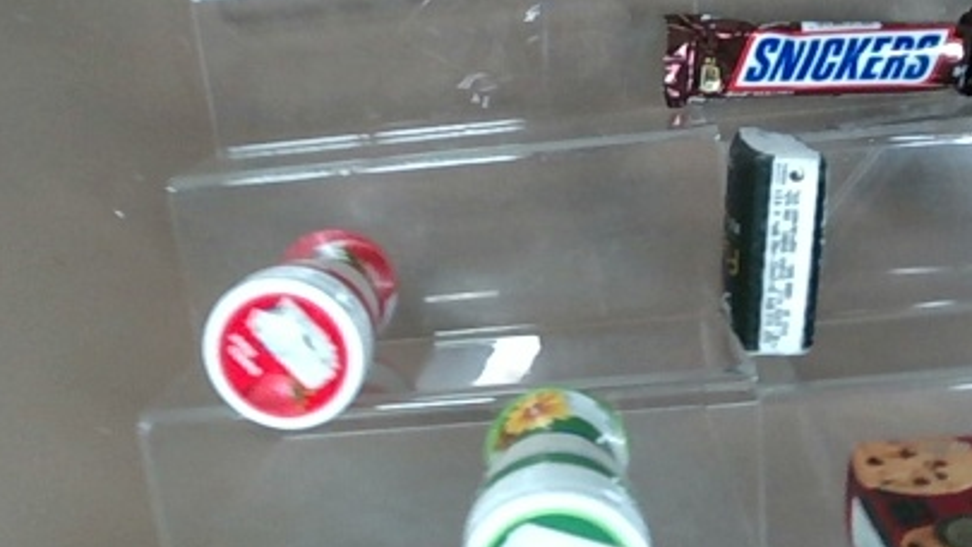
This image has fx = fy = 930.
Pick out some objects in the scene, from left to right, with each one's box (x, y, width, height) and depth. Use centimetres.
- white bottle red lid: [202, 230, 194, 199]; 31.1 cm
- small black box: [722, 127, 104, 228]; 32.6 cm

